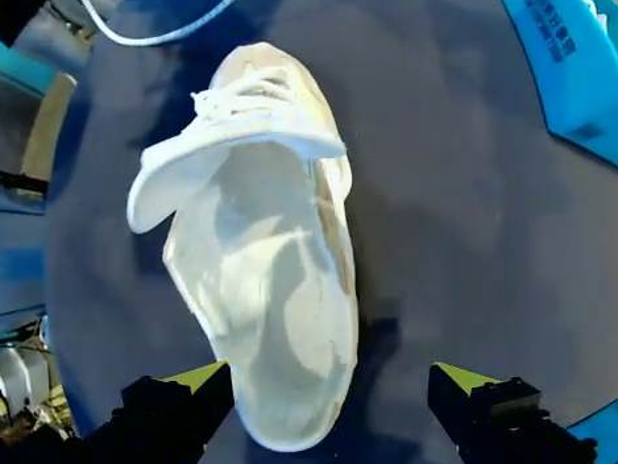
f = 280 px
Q1. What's the z-distance of the surface at x=456, y=281 from the camera? Tell me briefly.
A1. Approximately 22.0 cm.

Q2. What's the range from the camera to the surface at x=506, y=88? Tell me briefly.
A2. I'd say 23.1 cm.

Q3. Estimate the distance between the camera and the surface at x=467, y=346. Tell me briefly.
A3. The depth is 21.4 cm.

Q4. What's the depth of the surface at x=494, y=375 in this frame? Tell me briefly.
A4. That's 20.9 cm.

Q5. Along the viewing direction, how far away is the surface at x=403, y=318? Tell me briefly.
A5. It's 22.0 cm away.

Q6. Could you work out the distance between the surface at x=494, y=375 and the surface at x=260, y=38? Tell me briefly.
A6. Roughly 43.6 cm in a straight line.

Q7. In this image, is the surface at x=544, y=303 over 15 cm away from the camera? Write 1 for yes and 0 for no.
A7. 1

Q8. does the camera sit more than 10 cm from the surface at x=260, y=38
Write 1 for yes and 0 for no.
A8. 1

